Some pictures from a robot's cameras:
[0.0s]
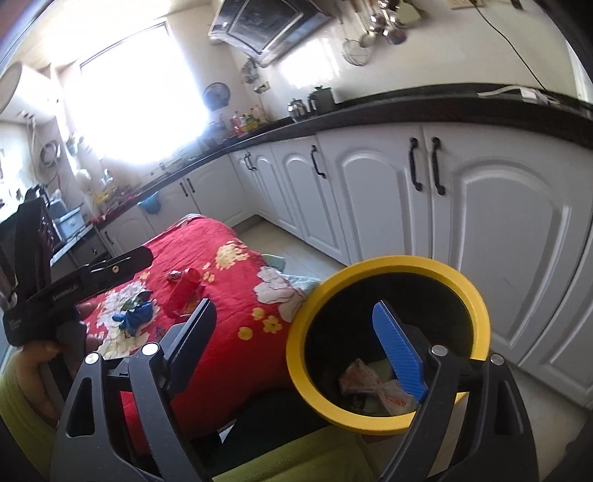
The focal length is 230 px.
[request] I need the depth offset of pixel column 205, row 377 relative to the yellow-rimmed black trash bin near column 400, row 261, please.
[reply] -116 millimeters.
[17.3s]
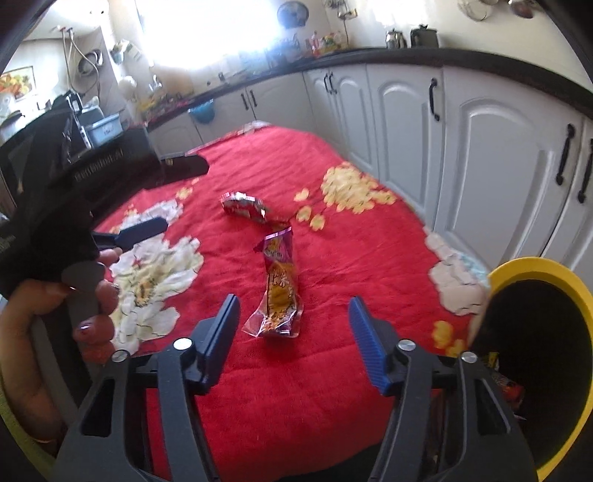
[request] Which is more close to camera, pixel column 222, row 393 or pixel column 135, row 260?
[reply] Pixel column 222, row 393.
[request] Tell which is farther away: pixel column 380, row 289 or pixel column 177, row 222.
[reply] Pixel column 177, row 222.
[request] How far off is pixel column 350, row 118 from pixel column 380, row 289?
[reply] 1135 millimeters.
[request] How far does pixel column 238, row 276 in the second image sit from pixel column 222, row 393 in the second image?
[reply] 101 millimeters.
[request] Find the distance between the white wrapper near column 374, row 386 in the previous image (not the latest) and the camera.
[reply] 336 millimeters.
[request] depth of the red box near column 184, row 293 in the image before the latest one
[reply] 304 millimeters.
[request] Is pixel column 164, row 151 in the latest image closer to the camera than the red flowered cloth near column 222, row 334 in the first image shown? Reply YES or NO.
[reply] NO.
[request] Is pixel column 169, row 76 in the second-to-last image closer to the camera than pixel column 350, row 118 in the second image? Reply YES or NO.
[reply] NO.
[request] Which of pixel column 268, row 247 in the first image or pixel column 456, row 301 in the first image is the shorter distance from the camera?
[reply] Pixel column 456, row 301 in the first image.
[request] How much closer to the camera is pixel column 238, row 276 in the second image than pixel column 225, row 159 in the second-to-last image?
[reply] 1517 millimeters.
